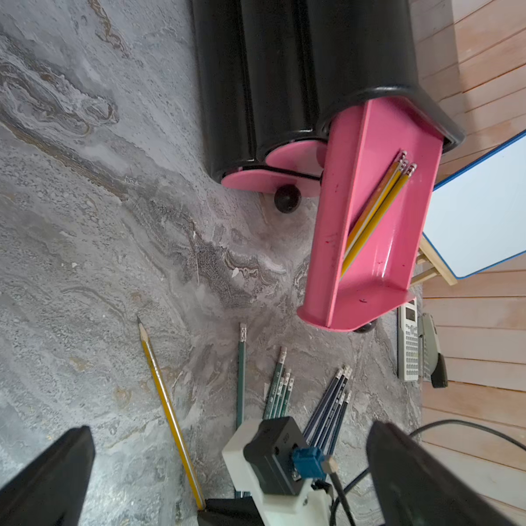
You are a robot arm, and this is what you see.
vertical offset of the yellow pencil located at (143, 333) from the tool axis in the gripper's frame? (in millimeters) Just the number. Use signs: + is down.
65
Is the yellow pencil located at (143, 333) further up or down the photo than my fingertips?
up
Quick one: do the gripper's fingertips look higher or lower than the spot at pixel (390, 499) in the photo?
higher
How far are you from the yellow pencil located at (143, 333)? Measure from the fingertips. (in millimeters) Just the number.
162
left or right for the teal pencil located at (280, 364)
right
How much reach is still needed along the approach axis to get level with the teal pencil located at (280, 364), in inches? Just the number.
7.8
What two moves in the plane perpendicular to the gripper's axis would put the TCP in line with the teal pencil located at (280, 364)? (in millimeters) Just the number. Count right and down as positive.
59, 161
